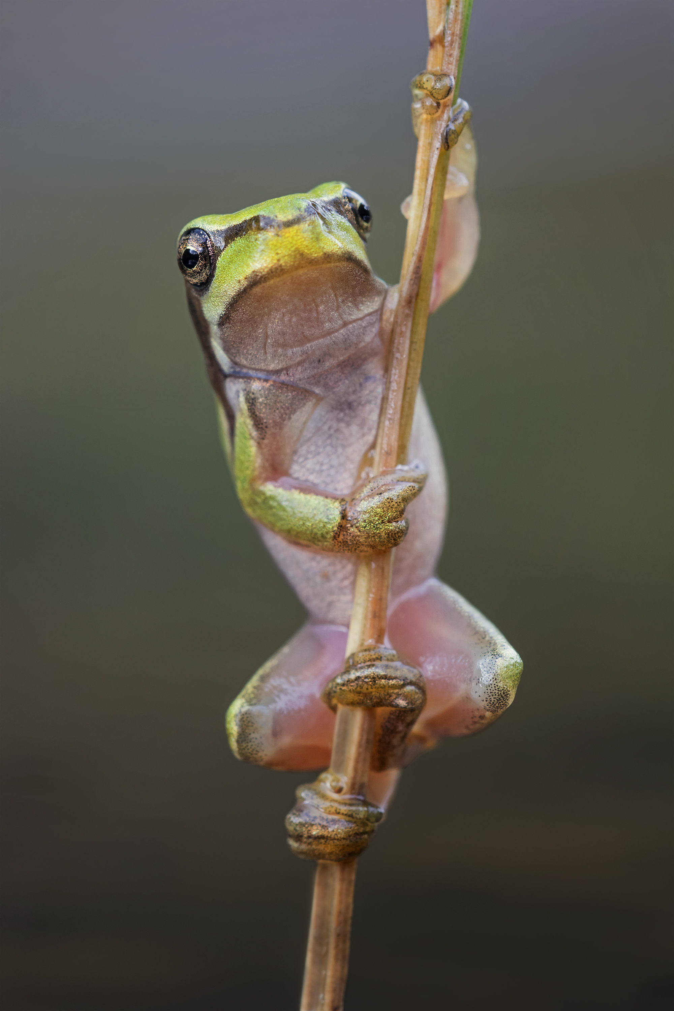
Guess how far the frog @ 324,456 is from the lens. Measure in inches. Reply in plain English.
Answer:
The distance from the camera to the frog @ 324,456 comes out to 4.0 in.
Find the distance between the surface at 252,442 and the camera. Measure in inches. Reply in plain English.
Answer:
The distance between the lens and the surface at 252,442 is 4.0 in.
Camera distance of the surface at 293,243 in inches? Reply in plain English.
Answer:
Relative to the camera, the surface at 293,243 sits at a depth of 3.6 in.
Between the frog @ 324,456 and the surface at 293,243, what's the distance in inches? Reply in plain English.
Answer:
Going straight from the frog @ 324,456 to the surface at 293,243 covers 0.6 in.
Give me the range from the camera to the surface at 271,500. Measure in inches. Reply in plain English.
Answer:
The picture puts the surface at 271,500 at a depth of 3.9 in.
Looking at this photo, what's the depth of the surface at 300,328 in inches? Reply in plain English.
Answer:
Along the camera's viewing axis, the surface at 300,328 is 3.8 in out.
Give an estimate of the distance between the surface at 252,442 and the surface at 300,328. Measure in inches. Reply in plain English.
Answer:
Between the surface at 252,442 and the surface at 300,328, the distance is 0.3 in.
